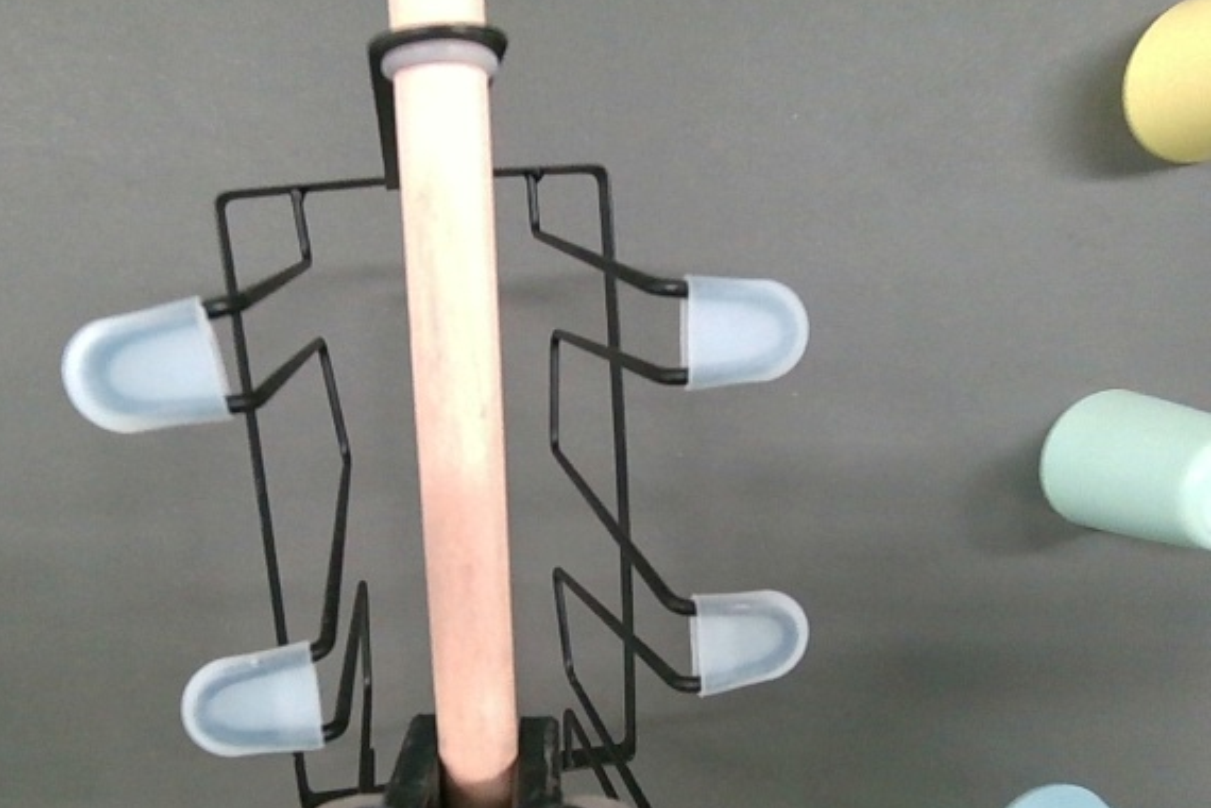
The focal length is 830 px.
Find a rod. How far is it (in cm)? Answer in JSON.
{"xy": [442, 96], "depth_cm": 11.1}
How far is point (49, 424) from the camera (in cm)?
39.7
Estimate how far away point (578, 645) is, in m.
0.44
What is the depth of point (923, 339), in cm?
41.4
